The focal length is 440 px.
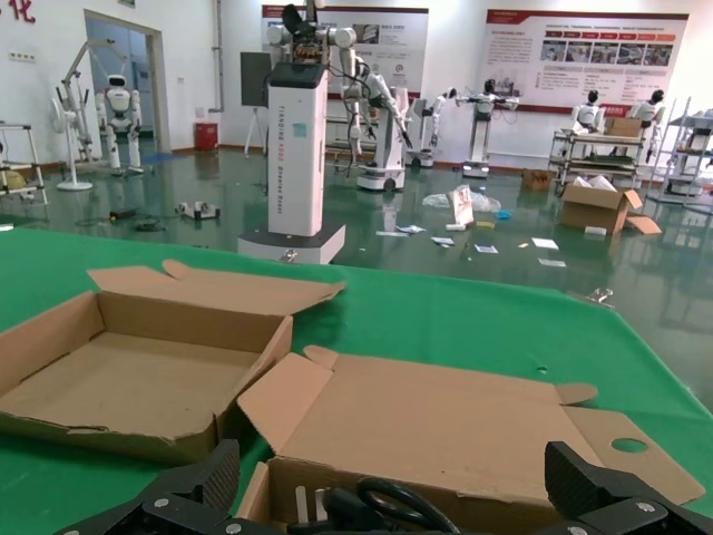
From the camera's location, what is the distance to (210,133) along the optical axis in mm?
7158

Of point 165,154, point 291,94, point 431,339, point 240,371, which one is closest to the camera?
point 240,371

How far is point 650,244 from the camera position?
3873 millimetres

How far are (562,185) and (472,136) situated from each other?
4.718ft

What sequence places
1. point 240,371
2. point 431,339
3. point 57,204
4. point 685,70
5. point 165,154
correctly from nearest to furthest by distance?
point 240,371
point 431,339
point 57,204
point 685,70
point 165,154

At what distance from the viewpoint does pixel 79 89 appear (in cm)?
546.7

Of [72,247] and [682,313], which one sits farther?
[682,313]

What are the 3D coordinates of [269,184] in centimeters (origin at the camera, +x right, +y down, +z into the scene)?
(-53.2, -50.8, 258.8)

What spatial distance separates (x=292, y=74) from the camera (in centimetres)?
238.0

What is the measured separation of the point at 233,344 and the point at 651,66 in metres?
7.147

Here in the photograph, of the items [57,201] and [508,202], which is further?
[508,202]

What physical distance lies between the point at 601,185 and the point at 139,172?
5702 millimetres

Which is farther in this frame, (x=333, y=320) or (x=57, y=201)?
(x=57, y=201)

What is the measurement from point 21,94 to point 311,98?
14.882 ft

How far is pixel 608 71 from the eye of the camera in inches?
229.79

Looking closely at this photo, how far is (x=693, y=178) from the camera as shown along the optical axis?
5.173 m

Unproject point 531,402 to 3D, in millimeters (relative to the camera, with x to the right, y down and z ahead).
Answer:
(167, 128, 420)

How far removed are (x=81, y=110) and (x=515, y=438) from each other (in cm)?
673.5

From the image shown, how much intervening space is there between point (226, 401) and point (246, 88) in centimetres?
751.3

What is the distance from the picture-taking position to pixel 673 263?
3.432 m

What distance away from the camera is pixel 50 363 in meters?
0.458

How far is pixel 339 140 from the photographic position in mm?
6170

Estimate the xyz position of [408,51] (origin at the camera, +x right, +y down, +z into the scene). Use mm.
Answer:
(707, -3126, 6216)
